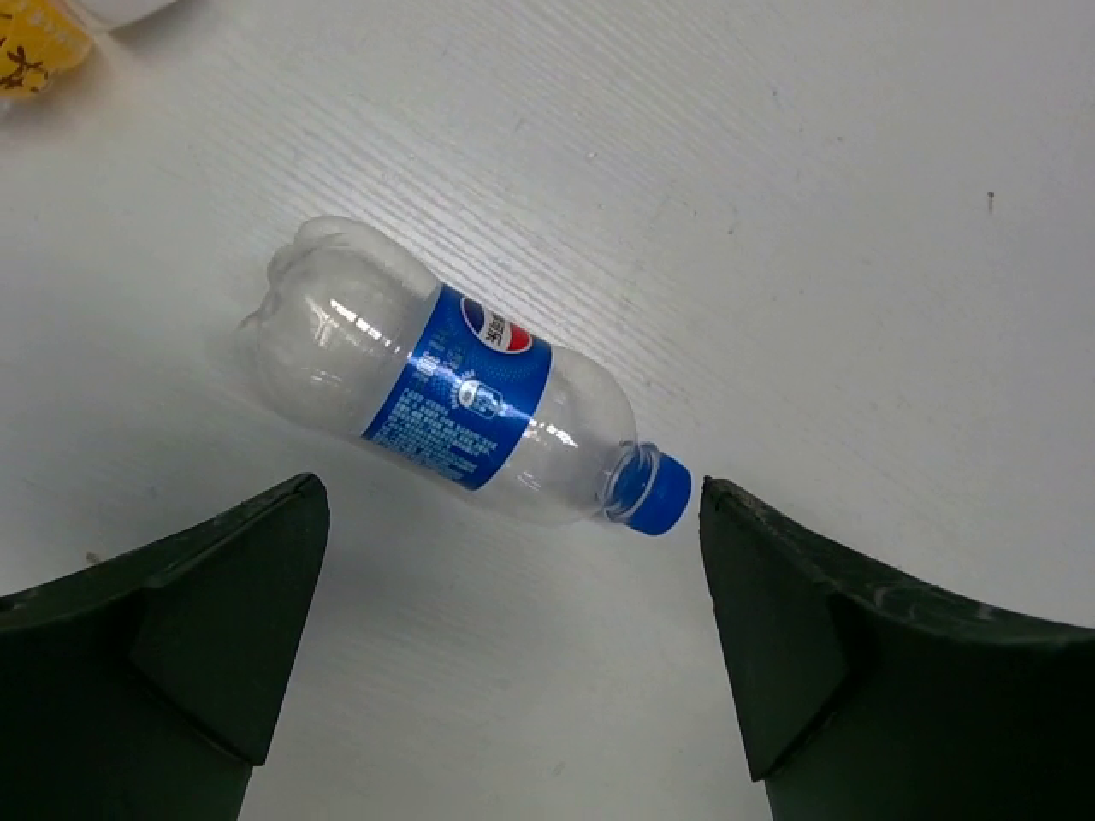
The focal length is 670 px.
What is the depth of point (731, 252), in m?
0.282
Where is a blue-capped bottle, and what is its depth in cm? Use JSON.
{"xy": [373, 351], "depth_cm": 19.8}
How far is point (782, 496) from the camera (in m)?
0.301
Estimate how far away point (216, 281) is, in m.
0.231
